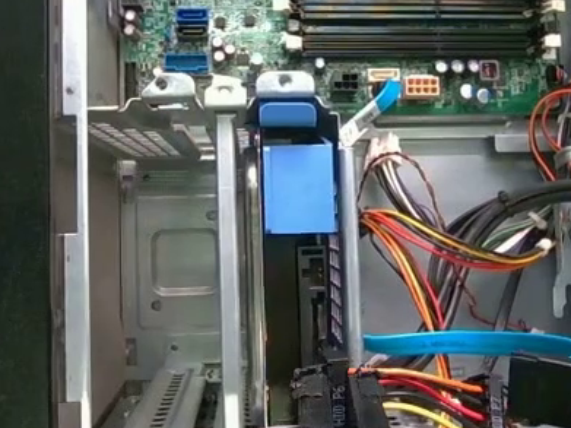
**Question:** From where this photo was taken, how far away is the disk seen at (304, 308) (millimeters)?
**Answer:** 178

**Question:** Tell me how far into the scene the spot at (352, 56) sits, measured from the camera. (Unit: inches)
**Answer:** 12.3

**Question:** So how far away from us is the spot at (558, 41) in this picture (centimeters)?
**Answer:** 30.5

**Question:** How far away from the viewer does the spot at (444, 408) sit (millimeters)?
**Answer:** 176

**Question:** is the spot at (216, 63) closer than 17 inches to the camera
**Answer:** yes

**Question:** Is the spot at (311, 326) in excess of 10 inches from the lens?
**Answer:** no

